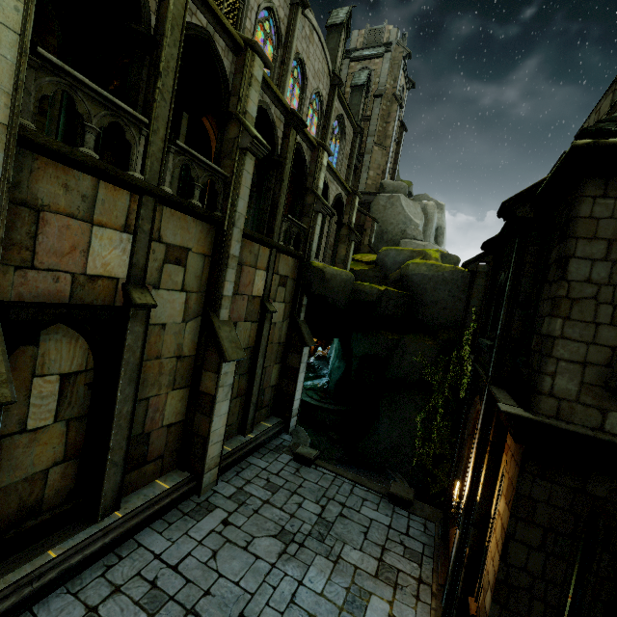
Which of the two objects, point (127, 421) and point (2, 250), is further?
point (127, 421)

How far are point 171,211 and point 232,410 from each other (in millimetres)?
7889

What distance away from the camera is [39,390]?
6.15 m

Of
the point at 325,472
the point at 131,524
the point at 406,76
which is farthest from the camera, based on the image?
the point at 406,76

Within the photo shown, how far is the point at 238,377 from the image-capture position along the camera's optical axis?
1234 centimetres

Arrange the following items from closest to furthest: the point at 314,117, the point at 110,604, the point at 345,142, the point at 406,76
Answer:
the point at 110,604
the point at 314,117
the point at 345,142
the point at 406,76

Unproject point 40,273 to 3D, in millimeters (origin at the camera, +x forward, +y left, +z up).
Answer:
(5824, 5069, 664)

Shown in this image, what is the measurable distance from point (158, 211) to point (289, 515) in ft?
31.7

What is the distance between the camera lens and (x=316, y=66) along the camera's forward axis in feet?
64.2

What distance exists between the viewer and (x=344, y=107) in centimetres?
2430

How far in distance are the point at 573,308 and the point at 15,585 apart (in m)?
10.9

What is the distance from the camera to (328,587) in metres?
7.45

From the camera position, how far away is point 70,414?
22.2ft

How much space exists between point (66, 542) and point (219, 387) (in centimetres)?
469

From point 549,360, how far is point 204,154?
37612 millimetres

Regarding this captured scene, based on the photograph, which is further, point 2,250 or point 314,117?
point 314,117

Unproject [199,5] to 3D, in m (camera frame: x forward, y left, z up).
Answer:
(8.16, 2.90, 8.02)

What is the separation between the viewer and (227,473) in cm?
1116

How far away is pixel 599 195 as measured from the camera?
4.71 metres

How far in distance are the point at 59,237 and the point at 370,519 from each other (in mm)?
11557

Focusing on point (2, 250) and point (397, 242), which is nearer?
point (2, 250)

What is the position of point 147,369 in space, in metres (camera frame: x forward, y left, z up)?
(8.38, 4.36, -1.66)

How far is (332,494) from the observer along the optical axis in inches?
436
